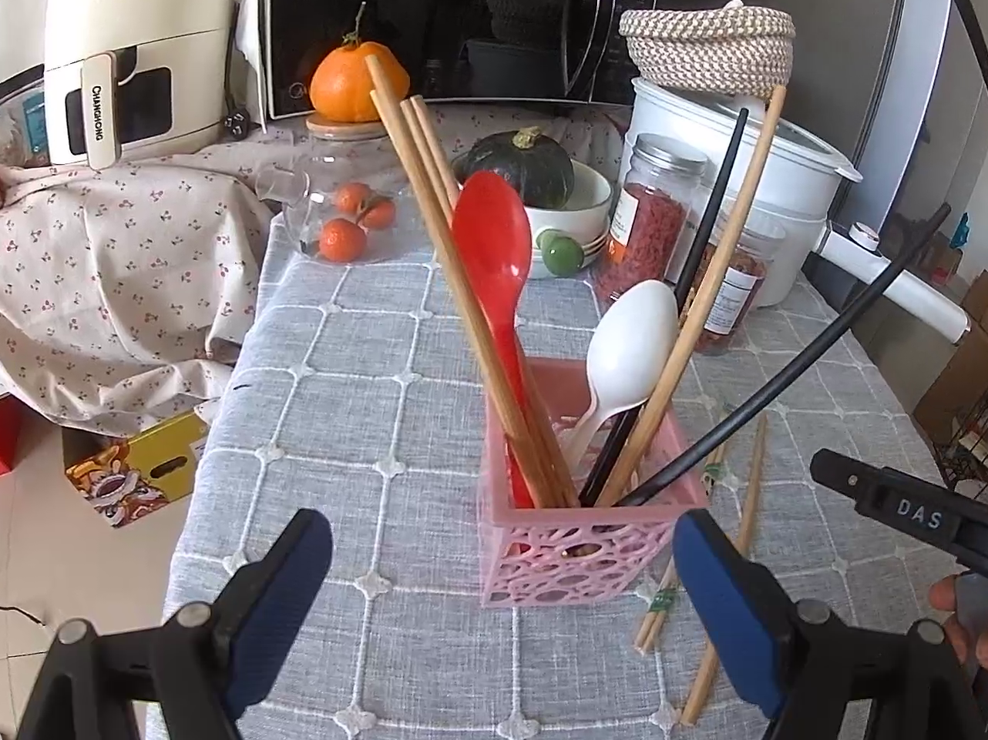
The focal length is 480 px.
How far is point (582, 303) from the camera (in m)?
0.40
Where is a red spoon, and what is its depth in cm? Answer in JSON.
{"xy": [495, 244], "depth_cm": 15.0}
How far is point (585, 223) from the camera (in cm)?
36.6
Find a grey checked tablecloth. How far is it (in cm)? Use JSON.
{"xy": [383, 675], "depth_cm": 18.2}
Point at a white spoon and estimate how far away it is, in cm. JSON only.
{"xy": [633, 336], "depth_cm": 17.2}
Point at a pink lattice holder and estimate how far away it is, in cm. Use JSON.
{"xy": [583, 560], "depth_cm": 17.7}
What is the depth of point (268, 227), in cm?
44.0
